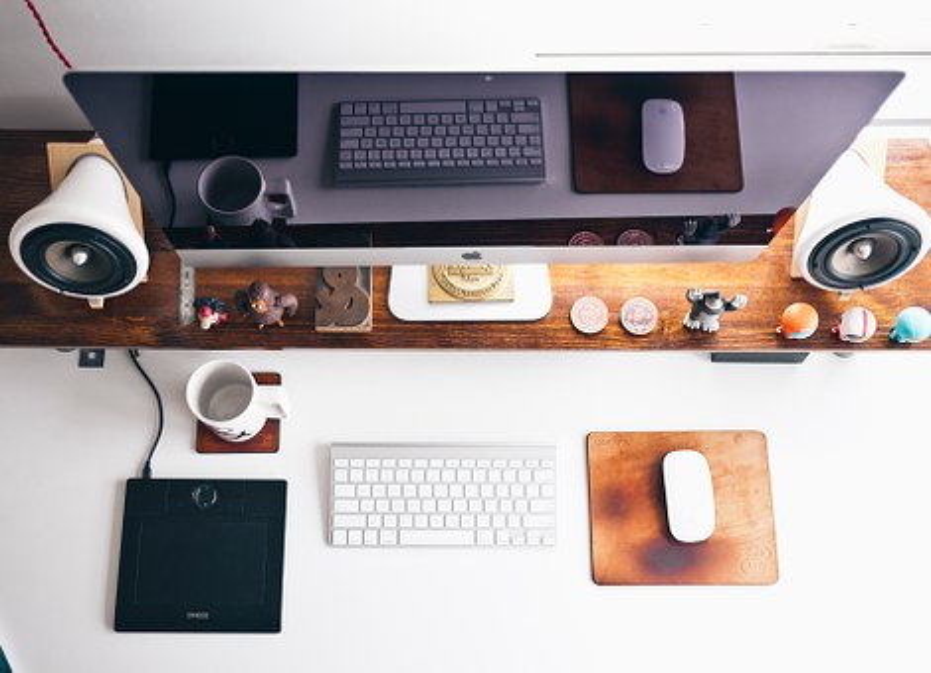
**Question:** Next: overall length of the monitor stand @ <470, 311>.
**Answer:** approx. 0.19 meters

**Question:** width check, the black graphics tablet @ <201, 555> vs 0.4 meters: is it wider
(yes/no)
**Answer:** no

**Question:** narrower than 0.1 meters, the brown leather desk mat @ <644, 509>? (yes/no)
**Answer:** no

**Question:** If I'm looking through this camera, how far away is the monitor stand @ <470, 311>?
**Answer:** approx. 1.54 meters

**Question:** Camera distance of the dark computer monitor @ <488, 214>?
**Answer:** approx. 1.36 meters

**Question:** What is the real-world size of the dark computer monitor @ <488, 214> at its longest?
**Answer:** approx. 0.73 meters

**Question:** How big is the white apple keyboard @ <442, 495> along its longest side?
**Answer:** approx. 0.26 meters

